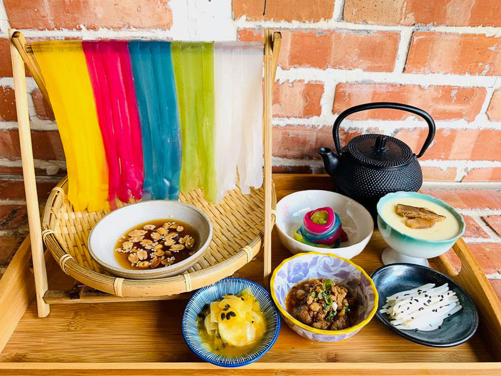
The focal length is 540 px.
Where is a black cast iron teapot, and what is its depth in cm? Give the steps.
Pixel: (374, 160)
Opposite edges: (334, 180), (433, 132)
Apparent span = √((433 - 334)² + (180 - 132)²) = 110 px
Real span ≈ 13.7 cm
Distance from the camera = focal length × real span / apparent span = 540 × 13.7 / 110 = 67.3 cm
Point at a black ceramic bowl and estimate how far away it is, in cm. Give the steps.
Pixel: (414, 280)
Opposite edges: (378, 269), (471, 336)
Apparent span = √((471 - 378)² + (336 - 269)²) = 115 px
Real span ≈ 12.3 cm
Distance from the camera = focal length × real span / apparent span = 540 × 12.3 / 115 = 57.8 cm
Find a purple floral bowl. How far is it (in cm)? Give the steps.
Pixel: (324, 271)
Opposite edges: (273, 273), (376, 307)
Apparent span = √((376 - 273)² + (307 - 273)²) = 108 px
Real span ≈ 11.8 cm
Distance from the camera = focal length × real span / apparent span = 540 × 11.8 / 108 = 59.0 cm
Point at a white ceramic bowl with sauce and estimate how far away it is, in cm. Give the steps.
Pixel: (142, 216)
Opposite edges: (88, 245), (211, 225)
Apparent span = √((211 - 88)² + (245 - 225)²) = 125 px
Real span ≈ 14.1 cm
Distance from the camera = focal length × real span / apparent span = 540 × 14.1 / 125 = 60.9 cm
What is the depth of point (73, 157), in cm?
61.0
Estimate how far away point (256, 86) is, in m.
0.561
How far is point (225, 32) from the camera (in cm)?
69.1
